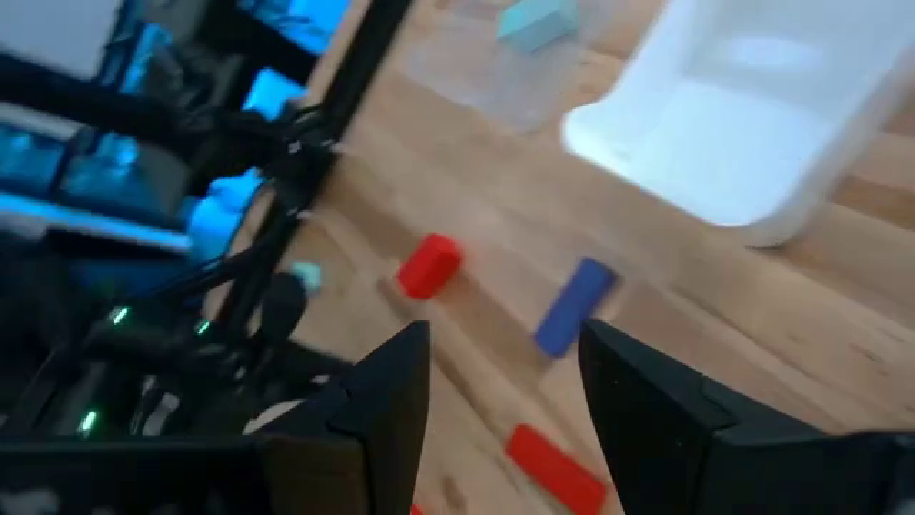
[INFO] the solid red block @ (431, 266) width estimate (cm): 4
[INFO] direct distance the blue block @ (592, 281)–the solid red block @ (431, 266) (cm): 16
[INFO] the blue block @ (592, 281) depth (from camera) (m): 0.33
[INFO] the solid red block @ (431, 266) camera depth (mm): 427
